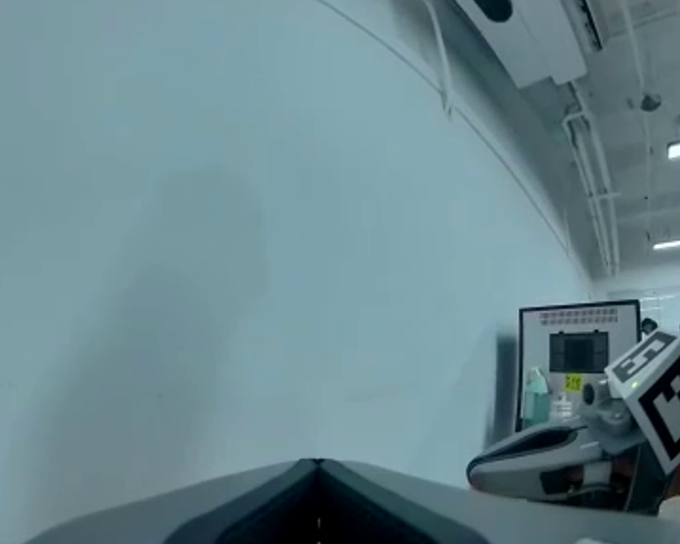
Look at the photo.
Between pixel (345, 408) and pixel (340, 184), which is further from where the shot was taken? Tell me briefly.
It's pixel (340, 184).

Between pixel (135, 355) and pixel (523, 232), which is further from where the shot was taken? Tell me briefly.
It's pixel (523, 232).

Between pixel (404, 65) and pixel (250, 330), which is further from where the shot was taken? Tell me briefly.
It's pixel (404, 65).

